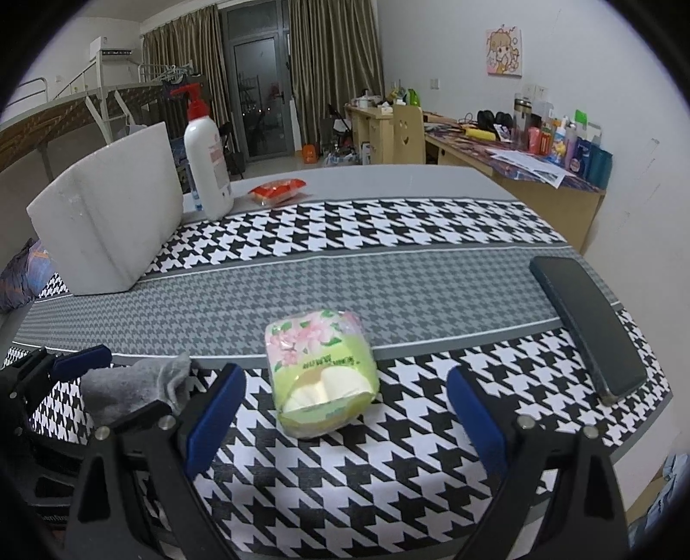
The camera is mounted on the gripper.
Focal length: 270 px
| 3D distance between the spot at (474,284) and the spot at (438,236) | 8 centimetres |
| the spot at (376,444) depth | 12 centimetres |
| the spot at (306,127) z-depth | 305 centimetres |
| the spot at (438,236) or the spot at (474,284) farther away | the spot at (438,236) |
